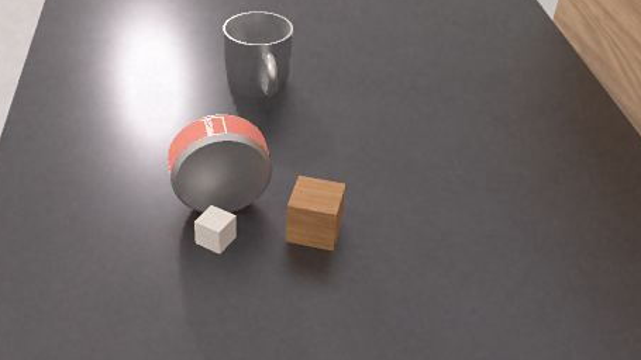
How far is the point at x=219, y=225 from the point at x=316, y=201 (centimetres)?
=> 8
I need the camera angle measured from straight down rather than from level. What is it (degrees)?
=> 51
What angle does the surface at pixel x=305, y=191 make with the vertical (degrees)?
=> 90
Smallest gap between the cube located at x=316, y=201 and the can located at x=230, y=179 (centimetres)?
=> 2
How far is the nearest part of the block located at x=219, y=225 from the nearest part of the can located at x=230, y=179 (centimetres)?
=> 1
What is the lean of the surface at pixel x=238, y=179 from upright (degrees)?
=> 0
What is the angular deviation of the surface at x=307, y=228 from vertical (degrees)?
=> 0
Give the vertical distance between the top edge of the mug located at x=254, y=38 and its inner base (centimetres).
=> 6
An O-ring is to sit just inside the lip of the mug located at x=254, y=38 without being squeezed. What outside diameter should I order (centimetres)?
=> 7
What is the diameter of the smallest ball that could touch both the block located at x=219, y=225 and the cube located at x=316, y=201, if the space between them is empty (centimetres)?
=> 4
